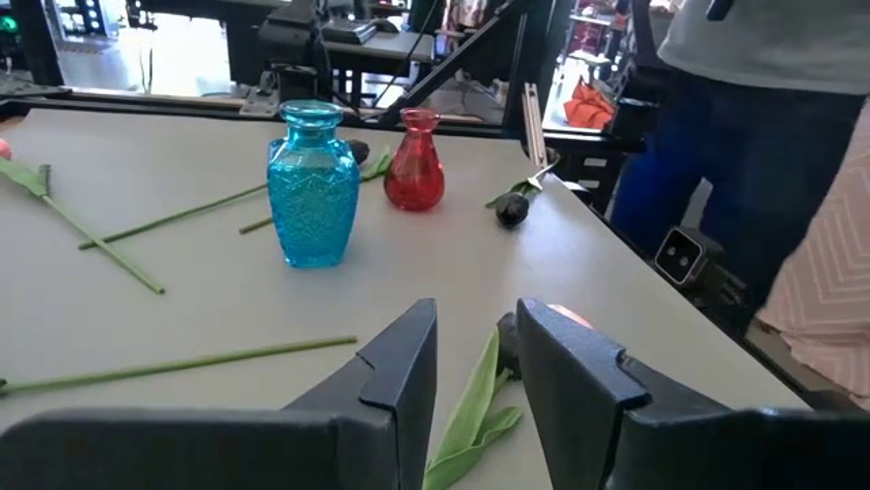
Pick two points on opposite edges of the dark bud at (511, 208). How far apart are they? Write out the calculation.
Physical size ≈ 4.1 cm
Edges: (499, 221), (524, 196)
Size in the image = √((524 − 499)² + (221 − 196)²) = 35 px
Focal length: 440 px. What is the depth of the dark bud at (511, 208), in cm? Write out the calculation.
Depth = focal length × physical size ÷ size in the image = 440 × 4.1 ÷ 35 = 51.5 cm
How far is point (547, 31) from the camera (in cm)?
78.9
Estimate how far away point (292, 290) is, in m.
0.34
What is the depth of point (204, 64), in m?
3.07
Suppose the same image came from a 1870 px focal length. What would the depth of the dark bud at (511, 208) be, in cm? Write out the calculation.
Depth = focal length × physical size ÷ size in the image = 1870 × 4.1 ÷ 35 = 219.1 cm
